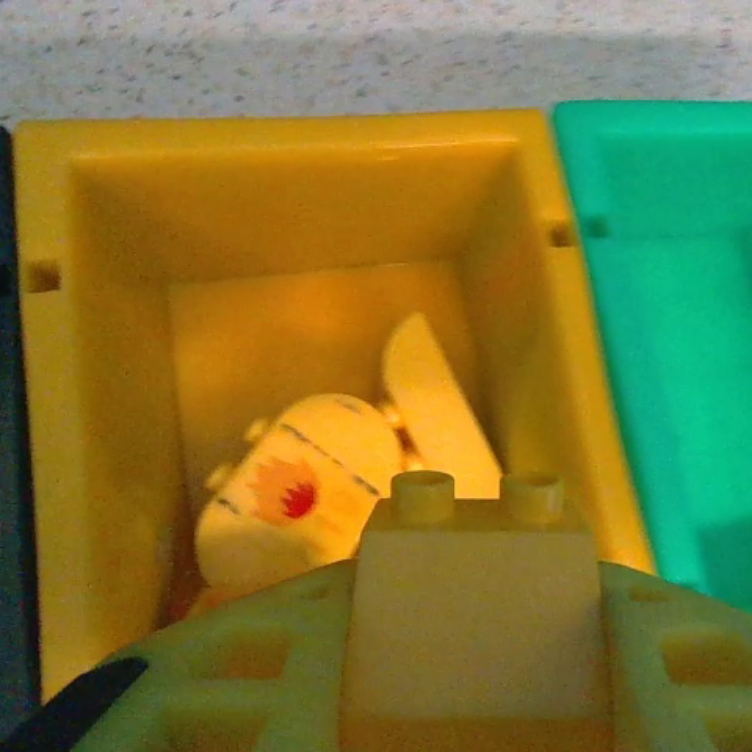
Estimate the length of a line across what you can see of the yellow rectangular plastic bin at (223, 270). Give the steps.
Actual size ≈ 12.0 cm
Opposite edges: (30, 411), (588, 294)
Apparent size = sqrt((588 - 30)^2 + (411 - 294)^2) = 570 px
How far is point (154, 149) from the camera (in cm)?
13.1
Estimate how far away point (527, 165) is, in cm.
15.0
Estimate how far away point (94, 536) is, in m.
0.116
